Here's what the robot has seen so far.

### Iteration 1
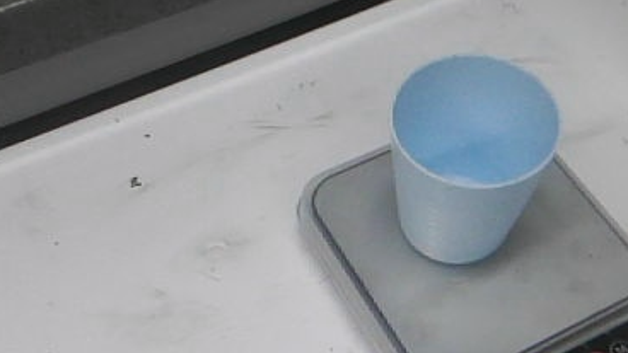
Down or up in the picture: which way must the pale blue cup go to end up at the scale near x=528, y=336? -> down
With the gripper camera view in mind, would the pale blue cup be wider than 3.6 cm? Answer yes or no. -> yes

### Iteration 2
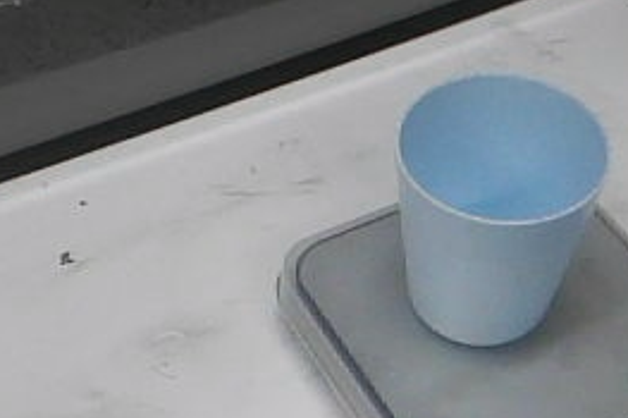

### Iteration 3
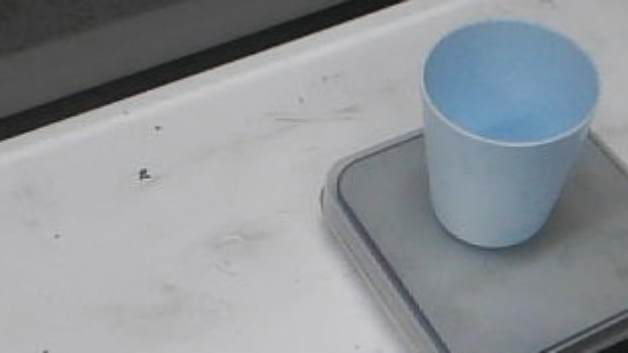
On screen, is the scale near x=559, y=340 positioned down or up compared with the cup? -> down
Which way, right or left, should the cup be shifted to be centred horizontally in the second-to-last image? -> left
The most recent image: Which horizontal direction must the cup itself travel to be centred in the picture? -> left
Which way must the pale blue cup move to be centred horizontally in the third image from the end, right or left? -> left
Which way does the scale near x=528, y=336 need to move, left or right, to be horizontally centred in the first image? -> left
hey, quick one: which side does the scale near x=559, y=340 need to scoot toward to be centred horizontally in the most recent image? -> left
